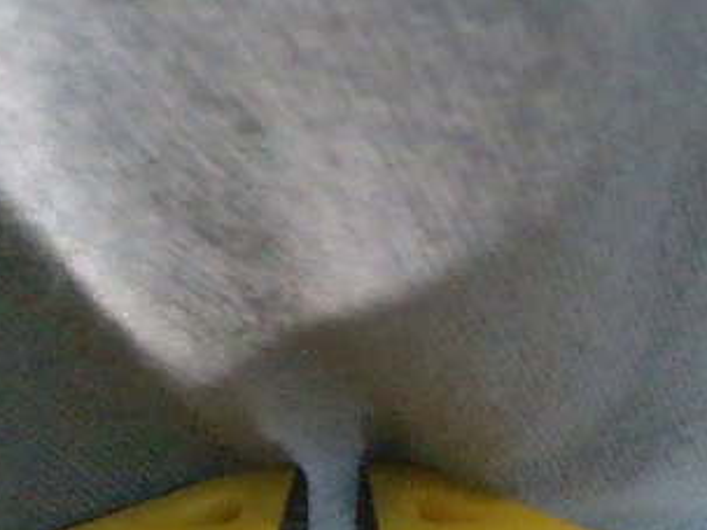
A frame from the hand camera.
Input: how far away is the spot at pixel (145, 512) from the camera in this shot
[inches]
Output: 3.1 in
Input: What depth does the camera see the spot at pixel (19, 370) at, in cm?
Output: 7.7 cm
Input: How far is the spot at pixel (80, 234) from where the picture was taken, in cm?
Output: 7.2 cm
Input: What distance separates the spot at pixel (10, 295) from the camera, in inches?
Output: 2.9 in
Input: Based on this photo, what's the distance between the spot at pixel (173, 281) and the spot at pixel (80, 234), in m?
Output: 0.009 m
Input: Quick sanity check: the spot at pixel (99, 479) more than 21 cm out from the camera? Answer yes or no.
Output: no
